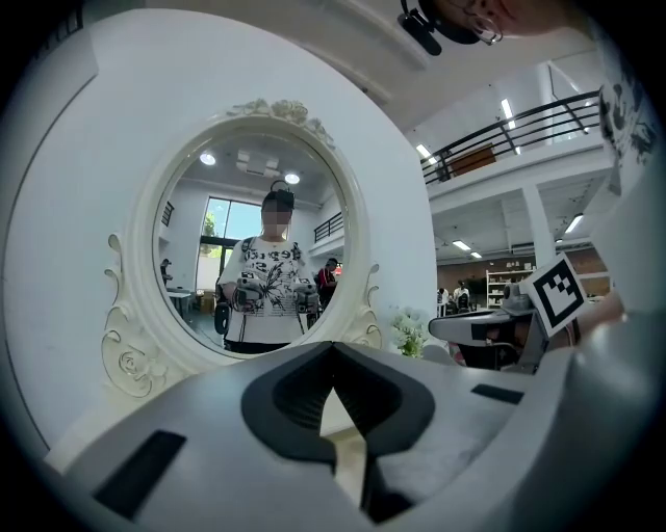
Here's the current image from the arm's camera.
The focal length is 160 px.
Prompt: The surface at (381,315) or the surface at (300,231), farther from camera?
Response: The surface at (381,315).

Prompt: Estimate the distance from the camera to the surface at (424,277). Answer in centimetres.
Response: About 69.4 cm.

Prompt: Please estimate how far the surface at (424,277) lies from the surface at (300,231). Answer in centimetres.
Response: About 62.6 cm.

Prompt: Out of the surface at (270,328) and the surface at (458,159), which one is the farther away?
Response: The surface at (458,159).

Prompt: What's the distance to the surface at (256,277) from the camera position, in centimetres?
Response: About 31.0 cm.

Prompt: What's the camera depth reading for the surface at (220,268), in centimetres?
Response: About 27.6 cm.

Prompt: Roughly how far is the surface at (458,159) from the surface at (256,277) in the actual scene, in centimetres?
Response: About 383.1 cm.

